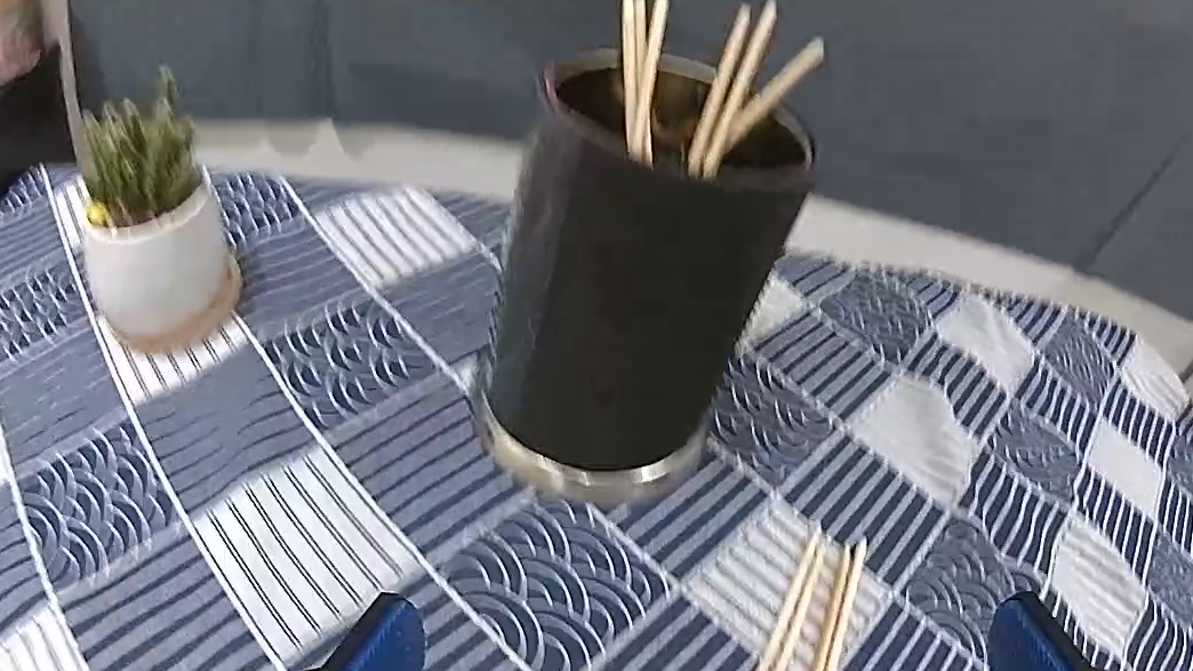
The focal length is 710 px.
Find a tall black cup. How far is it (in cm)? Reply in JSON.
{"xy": [638, 269], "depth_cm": 22.5}
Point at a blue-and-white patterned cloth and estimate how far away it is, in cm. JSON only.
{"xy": [918, 424], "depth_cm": 41.0}
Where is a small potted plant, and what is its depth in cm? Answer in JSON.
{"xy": [162, 269], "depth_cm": 24.3}
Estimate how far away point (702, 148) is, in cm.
26.6
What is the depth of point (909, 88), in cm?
46.6
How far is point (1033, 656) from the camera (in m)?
0.095
